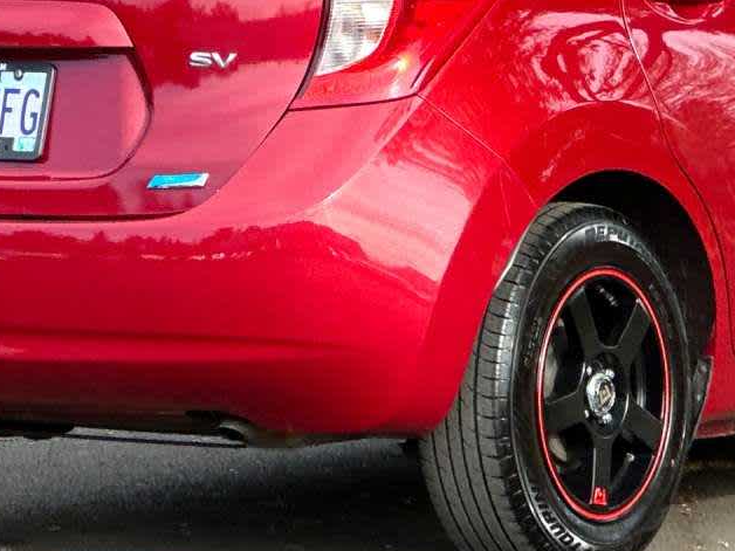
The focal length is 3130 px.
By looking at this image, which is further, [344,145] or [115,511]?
[115,511]

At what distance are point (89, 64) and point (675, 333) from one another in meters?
1.29

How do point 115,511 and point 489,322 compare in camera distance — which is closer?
point 489,322

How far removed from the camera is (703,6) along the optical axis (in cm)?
608

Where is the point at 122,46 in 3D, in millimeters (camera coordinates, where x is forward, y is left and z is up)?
(5535, 432, 405)

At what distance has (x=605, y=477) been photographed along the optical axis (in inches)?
233

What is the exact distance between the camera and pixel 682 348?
6.07 metres

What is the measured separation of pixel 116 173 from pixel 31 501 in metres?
1.70

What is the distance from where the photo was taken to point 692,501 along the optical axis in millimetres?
6941

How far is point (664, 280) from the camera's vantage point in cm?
602

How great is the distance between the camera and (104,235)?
5.48 metres

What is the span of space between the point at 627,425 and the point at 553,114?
26.6 inches

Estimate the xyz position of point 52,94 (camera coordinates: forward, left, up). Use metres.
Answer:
(5.60, 0.56, 0.32)

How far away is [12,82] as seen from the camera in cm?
563

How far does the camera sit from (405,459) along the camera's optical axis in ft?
25.2

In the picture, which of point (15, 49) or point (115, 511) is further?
point (115, 511)

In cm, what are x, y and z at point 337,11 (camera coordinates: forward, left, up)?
(547, 5, 46)

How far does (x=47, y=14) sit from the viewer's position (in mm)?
5584

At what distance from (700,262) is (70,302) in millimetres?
1336

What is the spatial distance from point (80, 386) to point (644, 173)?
3.76 ft

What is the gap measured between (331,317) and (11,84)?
29.0 inches
